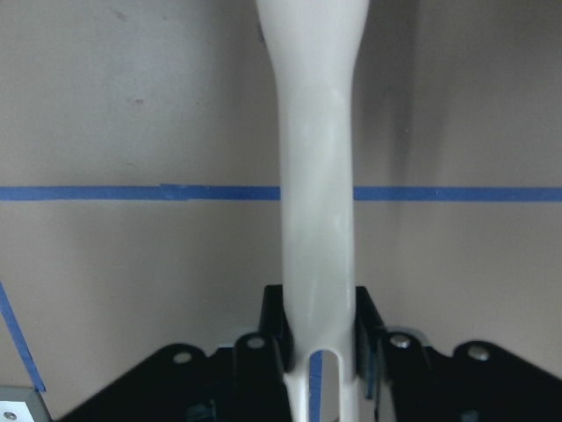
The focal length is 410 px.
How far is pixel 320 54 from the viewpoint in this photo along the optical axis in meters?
0.130

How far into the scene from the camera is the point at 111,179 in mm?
261

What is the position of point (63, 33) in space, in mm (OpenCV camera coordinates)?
(-122, -95, 222)

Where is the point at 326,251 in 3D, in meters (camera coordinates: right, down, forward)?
(0.012, 0.013, 0.134)

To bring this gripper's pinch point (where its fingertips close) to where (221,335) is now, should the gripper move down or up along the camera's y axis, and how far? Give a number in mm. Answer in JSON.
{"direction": "down", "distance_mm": 59}

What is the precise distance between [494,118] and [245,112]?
0.143 m

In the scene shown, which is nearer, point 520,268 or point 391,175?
point 391,175

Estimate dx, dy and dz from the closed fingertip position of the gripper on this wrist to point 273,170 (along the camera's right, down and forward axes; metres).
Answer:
(-0.020, -0.063, 0.095)

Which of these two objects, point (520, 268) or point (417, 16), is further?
point (520, 268)

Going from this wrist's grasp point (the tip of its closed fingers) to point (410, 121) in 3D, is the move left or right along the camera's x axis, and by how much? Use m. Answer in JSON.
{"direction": "right", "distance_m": 0.059}

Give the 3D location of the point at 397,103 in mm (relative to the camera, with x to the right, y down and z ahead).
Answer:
(62, -60, 232)

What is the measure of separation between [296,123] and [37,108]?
0.615 ft

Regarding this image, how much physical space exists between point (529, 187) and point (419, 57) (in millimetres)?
108

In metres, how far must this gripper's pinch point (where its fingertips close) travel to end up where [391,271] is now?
0.139

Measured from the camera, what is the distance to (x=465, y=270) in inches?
11.09

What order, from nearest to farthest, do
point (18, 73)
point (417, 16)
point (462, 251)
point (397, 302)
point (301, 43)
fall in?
1. point (301, 43)
2. point (417, 16)
3. point (18, 73)
4. point (462, 251)
5. point (397, 302)

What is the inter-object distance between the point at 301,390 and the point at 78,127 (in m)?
0.203

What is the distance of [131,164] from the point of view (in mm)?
256

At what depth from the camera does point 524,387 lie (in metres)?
0.092

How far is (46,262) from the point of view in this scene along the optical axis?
0.293 m

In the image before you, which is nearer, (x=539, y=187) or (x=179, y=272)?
(x=539, y=187)

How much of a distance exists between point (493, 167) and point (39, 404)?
0.414 metres

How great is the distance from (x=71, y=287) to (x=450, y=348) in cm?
28.9

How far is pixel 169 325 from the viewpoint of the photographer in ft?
1.038

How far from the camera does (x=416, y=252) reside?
277 millimetres

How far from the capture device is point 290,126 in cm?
13.5

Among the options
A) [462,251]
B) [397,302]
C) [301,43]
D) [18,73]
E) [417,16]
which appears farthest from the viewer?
[397,302]
